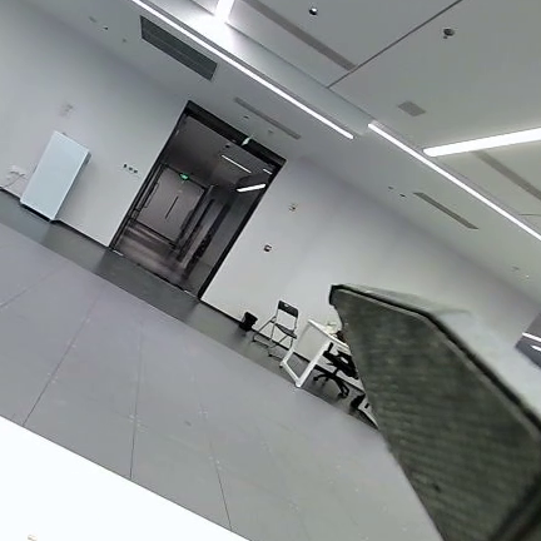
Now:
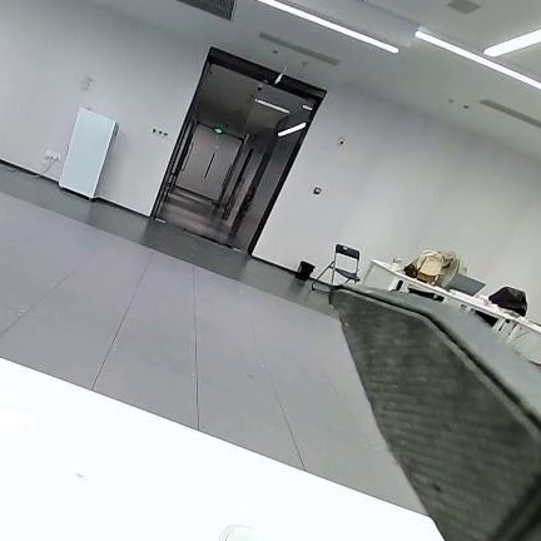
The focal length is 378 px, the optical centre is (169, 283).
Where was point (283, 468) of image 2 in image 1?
[229, 537]
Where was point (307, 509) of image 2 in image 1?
out of view
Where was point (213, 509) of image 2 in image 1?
out of view
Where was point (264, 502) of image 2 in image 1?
out of view
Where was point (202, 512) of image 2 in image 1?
out of view
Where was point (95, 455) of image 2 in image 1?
[44, 514]
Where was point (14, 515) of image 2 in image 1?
out of view
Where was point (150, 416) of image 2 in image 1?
[103, 472]
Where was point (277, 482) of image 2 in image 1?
out of view
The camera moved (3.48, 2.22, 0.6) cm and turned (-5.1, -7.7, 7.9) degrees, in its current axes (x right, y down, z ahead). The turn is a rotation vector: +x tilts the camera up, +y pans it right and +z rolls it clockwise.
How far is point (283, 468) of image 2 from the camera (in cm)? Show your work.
Same point in image 1: (229, 537)
Lens distortion: small
Corrected for the turn = (229, 537) rotated by (5.1, 7.7, -7.9) degrees = (310, 485)
Parallax in x = 310 - 283 = 27 px
Pixels from centre = 310 - 169 = 141 px
Depth = (focal length * move right - pixels from centre * move ahead) / parallax = (378 * 3.48 - 141 * 0.6) / 27 = (1315.44 - 84.6) / 27 = 1230.84 / 27 = 45.6 cm
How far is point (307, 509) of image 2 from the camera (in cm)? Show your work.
Same point in image 1: out of view, so can't triangulate
Estimated depth ~ 40.5 cm
